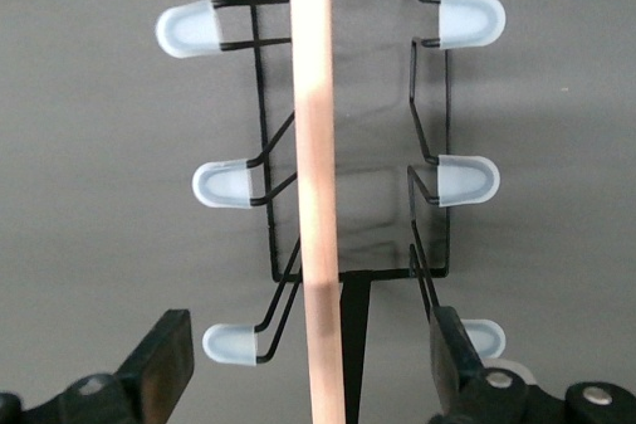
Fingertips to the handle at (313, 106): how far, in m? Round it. 0.08 meters
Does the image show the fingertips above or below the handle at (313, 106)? below
